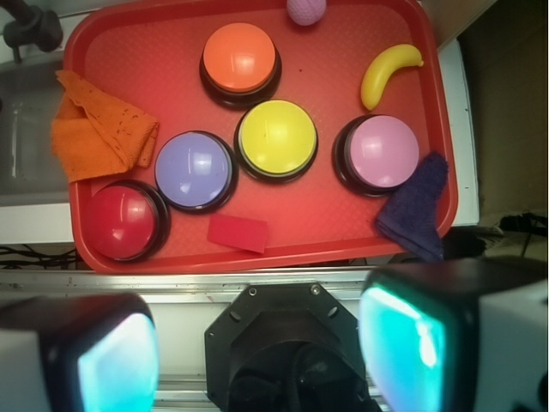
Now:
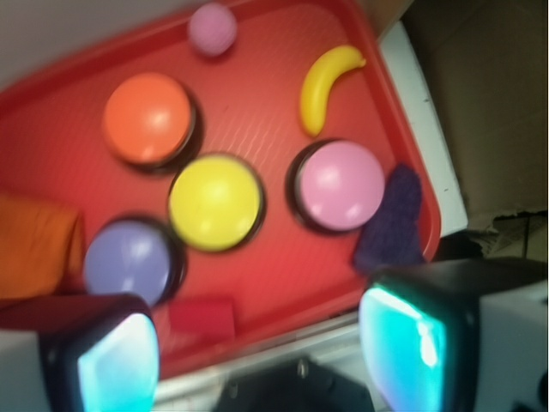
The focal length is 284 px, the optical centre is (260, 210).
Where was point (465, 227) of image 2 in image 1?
[475, 223]
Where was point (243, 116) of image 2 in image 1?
[313, 80]
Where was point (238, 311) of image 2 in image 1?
[268, 237]
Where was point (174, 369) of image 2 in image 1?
[202, 271]
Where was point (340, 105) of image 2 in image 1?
[394, 92]
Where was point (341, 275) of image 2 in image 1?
[362, 231]
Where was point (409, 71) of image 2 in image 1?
[457, 82]
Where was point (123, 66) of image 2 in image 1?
[225, 16]
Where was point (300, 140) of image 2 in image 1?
[356, 110]
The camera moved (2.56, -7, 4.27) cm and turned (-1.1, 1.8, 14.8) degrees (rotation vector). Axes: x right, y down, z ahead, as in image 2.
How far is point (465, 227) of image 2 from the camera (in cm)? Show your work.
In image 1: (475, 223)
Lens distortion: too large to triangulate
Depth ≈ 27.4 cm
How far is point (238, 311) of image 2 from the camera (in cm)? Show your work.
In image 1: (268, 237)
Lens distortion: small
Without the rotation = (268, 237) rotated by (1.1, -1.8, -14.8) degrees = (265, 230)
Disparity in y = 230 − 311 = -81 px
Pixels from centre = 230 − 210 = 20 px
Depth = (focal length × move down − pixels from centre × move ahead) ÷ disparity = (284 × (-7) − 20 × 4.27) ÷ (-81) = (-1988 − 85.4) ÷ (-81) = -2073.4 ÷ (-81) = 25.6 cm
